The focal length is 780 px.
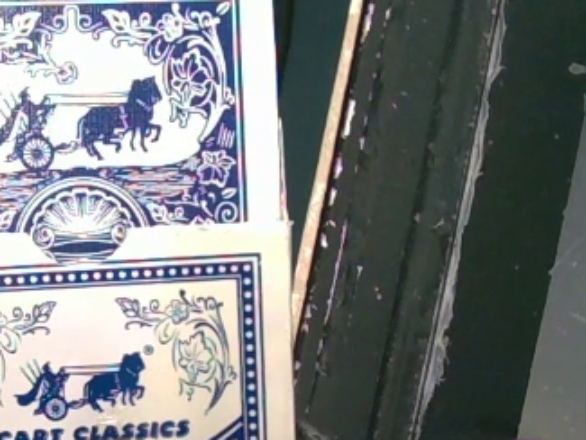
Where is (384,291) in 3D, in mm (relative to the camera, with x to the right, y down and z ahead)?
(40, 33, 368)

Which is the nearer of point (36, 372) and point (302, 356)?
point (36, 372)

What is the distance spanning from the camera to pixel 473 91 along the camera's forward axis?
388mm

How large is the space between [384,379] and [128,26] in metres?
0.27

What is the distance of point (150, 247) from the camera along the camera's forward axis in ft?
0.38

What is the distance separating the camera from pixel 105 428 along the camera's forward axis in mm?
113

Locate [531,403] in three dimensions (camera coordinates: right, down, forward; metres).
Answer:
(0.109, 0.086, 0.380)

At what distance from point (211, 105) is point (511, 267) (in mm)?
289

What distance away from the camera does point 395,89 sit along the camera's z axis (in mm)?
378

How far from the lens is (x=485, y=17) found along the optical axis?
1.289 feet

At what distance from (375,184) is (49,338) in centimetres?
27.2

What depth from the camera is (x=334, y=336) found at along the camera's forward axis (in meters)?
0.36

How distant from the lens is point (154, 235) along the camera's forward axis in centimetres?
11.7

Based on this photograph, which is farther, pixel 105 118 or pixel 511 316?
pixel 511 316

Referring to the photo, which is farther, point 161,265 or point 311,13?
point 311,13

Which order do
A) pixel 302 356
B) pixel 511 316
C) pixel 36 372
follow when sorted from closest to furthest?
pixel 36 372 < pixel 302 356 < pixel 511 316

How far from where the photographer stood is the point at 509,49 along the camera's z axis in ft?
1.29

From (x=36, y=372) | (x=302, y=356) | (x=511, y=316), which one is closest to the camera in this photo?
(x=36, y=372)

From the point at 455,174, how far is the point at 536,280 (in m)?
0.06

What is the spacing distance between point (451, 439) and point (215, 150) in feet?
0.93

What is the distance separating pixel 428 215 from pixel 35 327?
0.931 feet

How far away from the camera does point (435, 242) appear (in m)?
0.38

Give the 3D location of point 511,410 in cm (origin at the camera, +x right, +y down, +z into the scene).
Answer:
(9.9, 8.9, 37.8)
